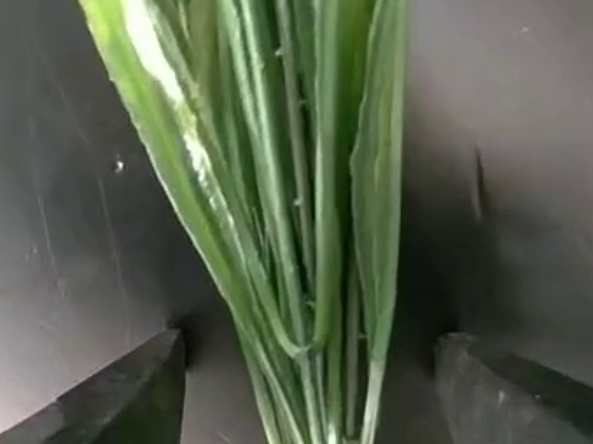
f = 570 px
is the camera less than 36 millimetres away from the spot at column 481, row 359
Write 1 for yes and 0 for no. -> 0
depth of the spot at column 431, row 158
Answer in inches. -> 3.8
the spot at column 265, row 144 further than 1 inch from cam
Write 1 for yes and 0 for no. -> 1
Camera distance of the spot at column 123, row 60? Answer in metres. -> 0.073
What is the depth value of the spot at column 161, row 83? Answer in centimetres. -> 7.3
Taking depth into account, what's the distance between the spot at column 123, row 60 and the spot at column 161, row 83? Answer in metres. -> 0.006
